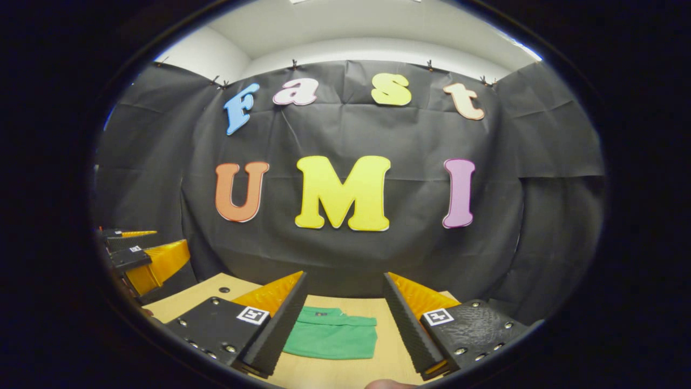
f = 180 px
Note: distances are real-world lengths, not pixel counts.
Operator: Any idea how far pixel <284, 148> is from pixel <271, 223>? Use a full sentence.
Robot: A string stretched from pixel <284, 148> to pixel <271, 223> would measure 35.5 centimeters.
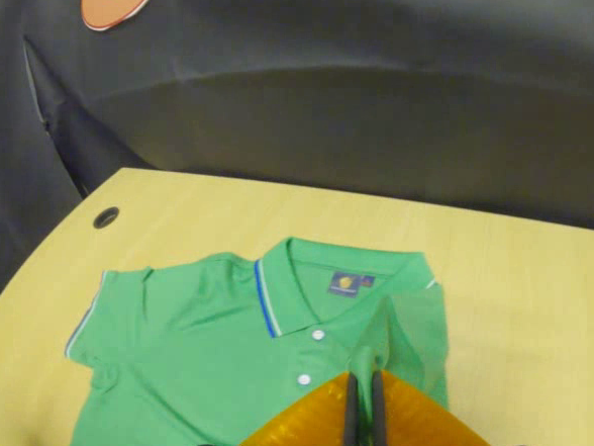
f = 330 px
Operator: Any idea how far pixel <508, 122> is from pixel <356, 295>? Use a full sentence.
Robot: A string stretched from pixel <508, 122> to pixel <356, 295> would measure 24.5 centimeters.
